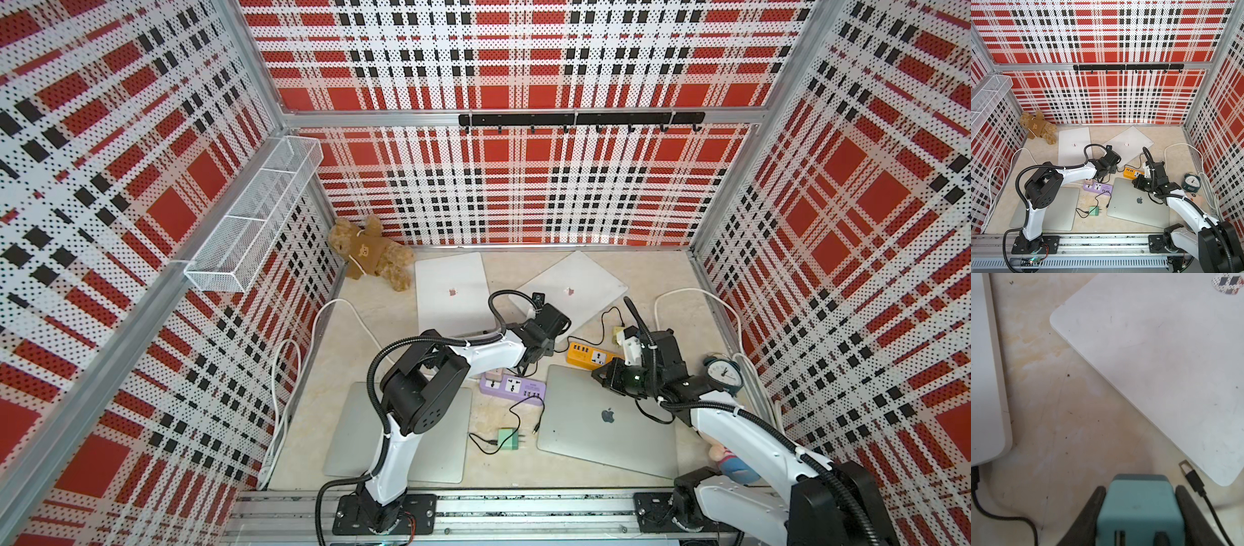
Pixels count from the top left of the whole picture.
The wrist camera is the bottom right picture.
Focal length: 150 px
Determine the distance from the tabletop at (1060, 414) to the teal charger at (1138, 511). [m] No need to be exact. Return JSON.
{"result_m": 0.11}
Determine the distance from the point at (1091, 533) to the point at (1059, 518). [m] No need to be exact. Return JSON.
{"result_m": 0.08}
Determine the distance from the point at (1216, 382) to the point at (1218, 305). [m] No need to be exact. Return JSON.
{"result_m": 0.07}
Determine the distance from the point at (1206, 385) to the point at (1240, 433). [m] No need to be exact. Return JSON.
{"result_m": 0.04}
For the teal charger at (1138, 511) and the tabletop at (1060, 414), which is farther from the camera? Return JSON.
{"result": "tabletop"}
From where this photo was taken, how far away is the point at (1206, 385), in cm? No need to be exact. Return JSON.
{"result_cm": 12}
